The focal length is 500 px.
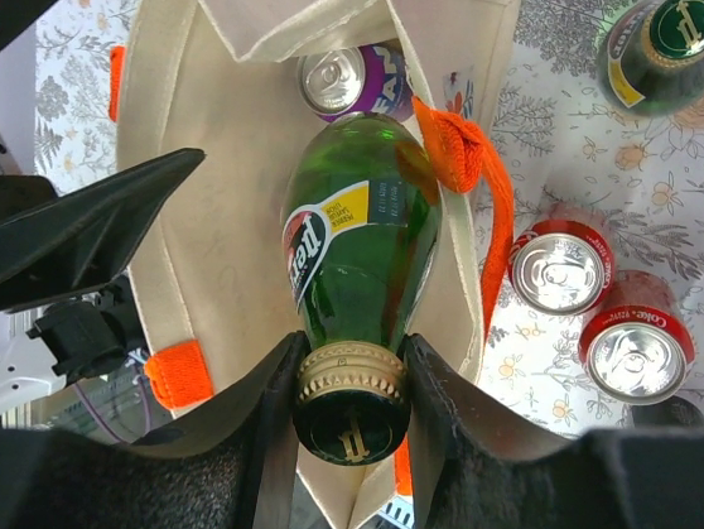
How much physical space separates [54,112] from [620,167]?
0.68 meters

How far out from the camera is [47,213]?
180 millimetres

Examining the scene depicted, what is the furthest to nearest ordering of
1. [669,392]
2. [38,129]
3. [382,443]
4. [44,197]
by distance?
[38,129] > [669,392] > [44,197] > [382,443]

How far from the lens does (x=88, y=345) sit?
0.54m

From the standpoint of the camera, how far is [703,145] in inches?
13.83

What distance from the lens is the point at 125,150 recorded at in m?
0.27

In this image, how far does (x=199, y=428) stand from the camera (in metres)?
0.07

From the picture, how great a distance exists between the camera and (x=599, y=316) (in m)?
0.31

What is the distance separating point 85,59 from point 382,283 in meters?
0.63

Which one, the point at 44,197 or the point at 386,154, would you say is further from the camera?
the point at 44,197

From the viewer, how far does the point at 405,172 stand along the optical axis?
184mm

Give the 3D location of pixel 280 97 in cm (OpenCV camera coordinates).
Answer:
(-5.3, -12.4, 36.8)

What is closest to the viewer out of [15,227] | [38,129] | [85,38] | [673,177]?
[15,227]

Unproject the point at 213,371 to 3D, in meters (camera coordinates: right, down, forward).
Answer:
(-0.092, 0.072, 0.331)

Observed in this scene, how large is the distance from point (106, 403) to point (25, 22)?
691mm

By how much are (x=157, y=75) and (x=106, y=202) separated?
0.339ft

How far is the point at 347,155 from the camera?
0.607ft

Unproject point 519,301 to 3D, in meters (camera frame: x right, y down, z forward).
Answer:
(0.149, 0.033, 0.439)

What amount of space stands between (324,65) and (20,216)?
0.23 meters

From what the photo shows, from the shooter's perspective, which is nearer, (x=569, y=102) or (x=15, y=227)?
(x=15, y=227)

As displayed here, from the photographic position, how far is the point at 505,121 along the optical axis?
409mm

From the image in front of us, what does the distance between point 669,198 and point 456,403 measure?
1.204ft

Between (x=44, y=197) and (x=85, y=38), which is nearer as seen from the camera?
(x=44, y=197)
